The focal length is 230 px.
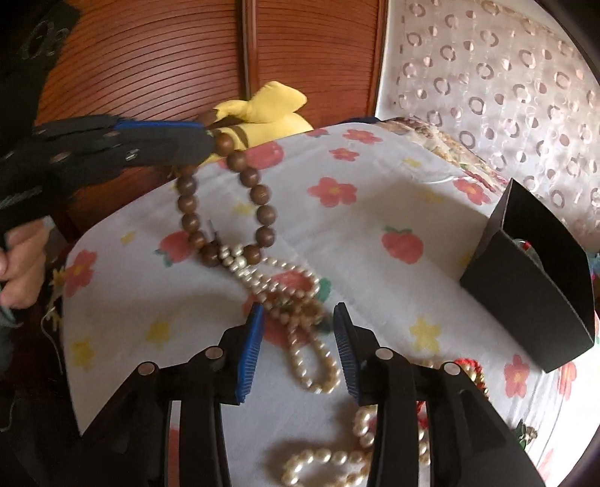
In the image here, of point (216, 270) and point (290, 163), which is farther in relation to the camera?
point (290, 163)

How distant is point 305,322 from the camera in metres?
0.126

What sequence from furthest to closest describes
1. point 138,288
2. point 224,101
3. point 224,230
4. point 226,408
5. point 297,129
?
point 224,101 → point 297,129 → point 224,230 → point 138,288 → point 226,408

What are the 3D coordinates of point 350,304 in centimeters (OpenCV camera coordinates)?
(3.1, 3.1, 13.6)

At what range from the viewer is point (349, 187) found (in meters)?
0.212

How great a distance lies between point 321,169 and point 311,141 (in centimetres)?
7.7

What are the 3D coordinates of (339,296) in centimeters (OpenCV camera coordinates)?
(2.5, 2.7, 13.9)

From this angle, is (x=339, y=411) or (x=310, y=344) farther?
(x=310, y=344)

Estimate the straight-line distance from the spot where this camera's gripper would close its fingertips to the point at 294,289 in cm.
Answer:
1.9

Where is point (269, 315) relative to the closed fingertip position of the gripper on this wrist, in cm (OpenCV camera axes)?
(-1.8, 0.0, 0.2)

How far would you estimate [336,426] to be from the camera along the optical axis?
9.1 centimetres

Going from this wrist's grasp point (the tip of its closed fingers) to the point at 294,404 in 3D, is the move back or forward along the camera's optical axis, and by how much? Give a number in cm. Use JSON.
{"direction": "back", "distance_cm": 3.0}

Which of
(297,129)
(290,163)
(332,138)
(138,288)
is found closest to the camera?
(138,288)

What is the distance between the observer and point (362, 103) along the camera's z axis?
0.972 meters

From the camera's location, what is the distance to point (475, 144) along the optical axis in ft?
4.313

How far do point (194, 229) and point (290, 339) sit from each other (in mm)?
84

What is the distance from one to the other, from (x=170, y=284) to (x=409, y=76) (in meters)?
2.251

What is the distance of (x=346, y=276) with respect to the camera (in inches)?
5.85

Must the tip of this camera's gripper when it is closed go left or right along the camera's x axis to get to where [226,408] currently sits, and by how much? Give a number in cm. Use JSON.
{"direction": "left", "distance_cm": 3.9}

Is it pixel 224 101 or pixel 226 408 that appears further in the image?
pixel 224 101

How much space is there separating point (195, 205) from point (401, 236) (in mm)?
150

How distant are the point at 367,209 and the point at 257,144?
428 mm

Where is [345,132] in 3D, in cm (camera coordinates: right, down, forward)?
(6.8, -17.7, 30.4)

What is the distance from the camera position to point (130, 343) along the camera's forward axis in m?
0.112

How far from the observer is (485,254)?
113 mm

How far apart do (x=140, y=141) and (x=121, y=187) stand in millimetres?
699

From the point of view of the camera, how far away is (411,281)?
5.72 inches
